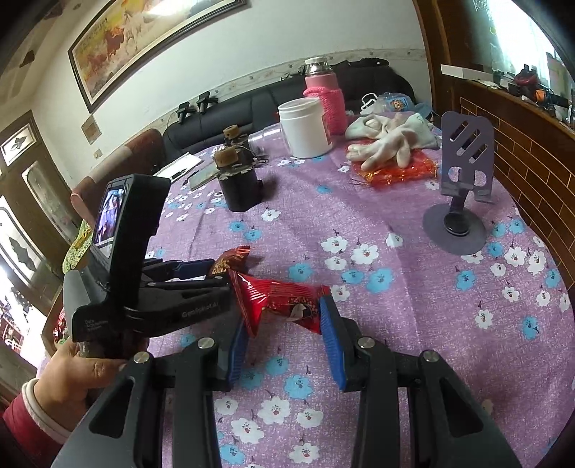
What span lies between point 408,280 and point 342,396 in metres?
0.107

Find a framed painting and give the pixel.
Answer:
(151, 43)

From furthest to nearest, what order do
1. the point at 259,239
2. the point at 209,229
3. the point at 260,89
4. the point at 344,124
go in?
the point at 260,89 → the point at 344,124 → the point at 209,229 → the point at 259,239

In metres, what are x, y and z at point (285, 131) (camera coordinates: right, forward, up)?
(-0.001, 0.376, 0.207)

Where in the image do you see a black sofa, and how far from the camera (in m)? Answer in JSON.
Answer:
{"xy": [230, 115], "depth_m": 1.278}

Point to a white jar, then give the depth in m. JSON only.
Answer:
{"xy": [306, 130], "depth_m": 0.358}

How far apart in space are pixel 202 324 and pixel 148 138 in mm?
1924

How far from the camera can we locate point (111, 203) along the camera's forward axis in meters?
0.116

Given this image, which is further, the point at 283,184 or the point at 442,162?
the point at 283,184

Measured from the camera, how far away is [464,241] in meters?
0.180

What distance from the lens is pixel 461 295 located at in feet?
0.478

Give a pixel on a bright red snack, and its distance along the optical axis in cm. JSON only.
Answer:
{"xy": [283, 302], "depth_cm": 10.5}

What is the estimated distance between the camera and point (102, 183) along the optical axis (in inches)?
41.85

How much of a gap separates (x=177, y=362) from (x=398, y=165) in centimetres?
34.2

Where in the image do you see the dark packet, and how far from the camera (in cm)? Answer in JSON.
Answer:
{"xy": [230, 260], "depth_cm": 23.5}

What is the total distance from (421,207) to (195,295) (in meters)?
0.258

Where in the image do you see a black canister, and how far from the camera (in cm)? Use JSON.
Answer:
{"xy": [238, 192], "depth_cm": 30.9}

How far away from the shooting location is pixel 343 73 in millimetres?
1063

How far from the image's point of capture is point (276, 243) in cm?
26.1

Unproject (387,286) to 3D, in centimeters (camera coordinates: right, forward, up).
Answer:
(9.0, 17.8, -3.9)

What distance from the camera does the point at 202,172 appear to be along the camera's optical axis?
509mm

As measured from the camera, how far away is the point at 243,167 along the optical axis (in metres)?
0.312

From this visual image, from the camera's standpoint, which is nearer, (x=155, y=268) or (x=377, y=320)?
(x=377, y=320)
